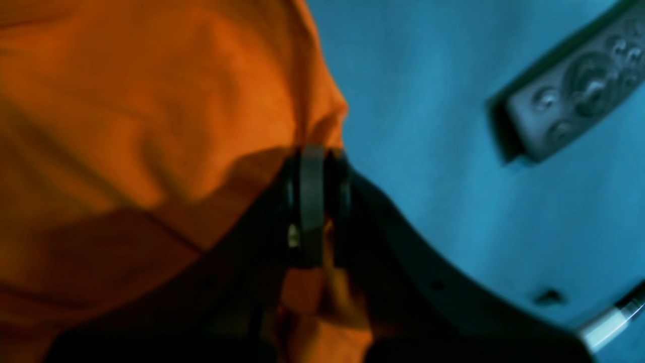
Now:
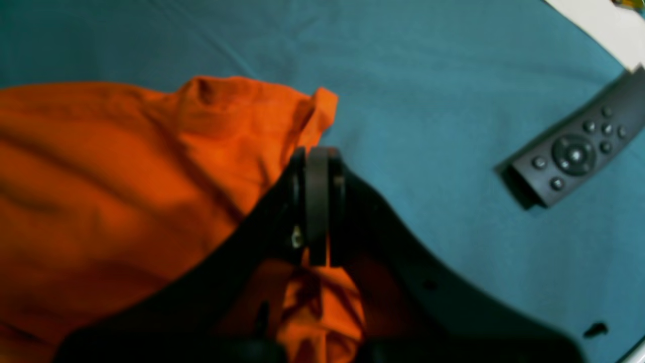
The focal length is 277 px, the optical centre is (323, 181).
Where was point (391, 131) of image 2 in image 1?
[330, 35]
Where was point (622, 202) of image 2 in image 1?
[623, 149]
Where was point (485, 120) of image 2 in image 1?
[482, 19]
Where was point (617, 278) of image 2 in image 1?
[587, 238]
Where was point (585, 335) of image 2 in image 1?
[536, 301]
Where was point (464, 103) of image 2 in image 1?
out of view
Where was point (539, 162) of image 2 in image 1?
[546, 96]
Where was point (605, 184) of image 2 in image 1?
[613, 126]
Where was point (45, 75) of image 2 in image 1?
out of view
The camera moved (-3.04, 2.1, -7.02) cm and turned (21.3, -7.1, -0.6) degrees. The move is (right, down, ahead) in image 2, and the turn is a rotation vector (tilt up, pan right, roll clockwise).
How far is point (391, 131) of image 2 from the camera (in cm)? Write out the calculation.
Same point in image 1: (330, 35)
Lens distortion: small
Without the rotation = (330, 35) rotated by (-21.3, 7.1, 0.6) degrees = (363, 149)
Shift in x = 363 - 391 = -28 px
Pixels from centre = 363 - 323 = 40 px
Depth = (focal length × move right - pixels from centre × move ahead) / shift = (277 × (-3.04) - 40 × (-7.02)) / (-28) = (-842.08 - (-280.8)) / (-28) = -561.28 / (-28) = 20.0 cm
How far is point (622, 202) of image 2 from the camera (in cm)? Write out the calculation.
Same point in image 1: (623, 149)
Lens distortion: too large to triangulate
Depth by eye ≈ 19.6 cm
